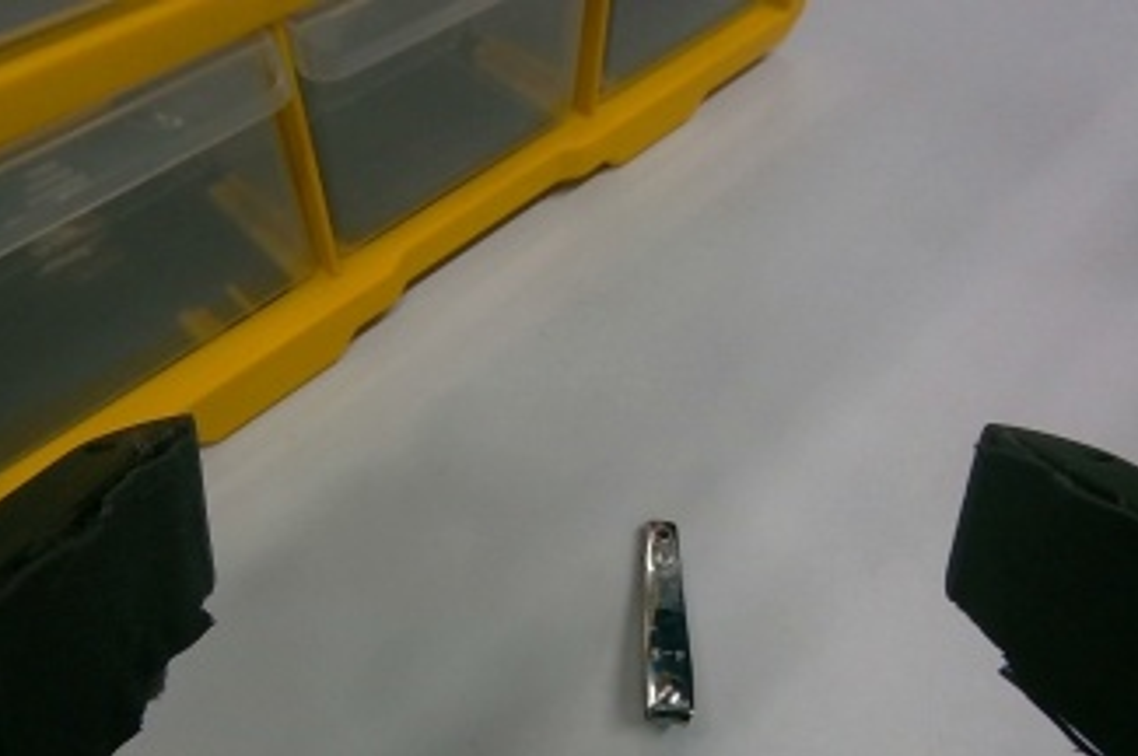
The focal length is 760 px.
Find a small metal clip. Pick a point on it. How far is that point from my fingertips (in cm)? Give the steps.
Where the fingertips would meet: pixel (572, 471), depth ≈ 11.4 cm
Small metal clip: pixel (663, 607), depth ≈ 20.1 cm
Forward = object depth - fingertip depth = 20.1 - 11.4 = 8.7 cm
Right of the fingertips ≈ 3.2 cm
Down from the fingertips ≈ 4.2 cm
Total distance = √(forward² + right² + down²) = √(8.7² + 3.2² + 4.2²) = 10.2 cm
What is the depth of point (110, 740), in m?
0.070
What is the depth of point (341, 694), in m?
0.195
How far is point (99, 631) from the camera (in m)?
0.069
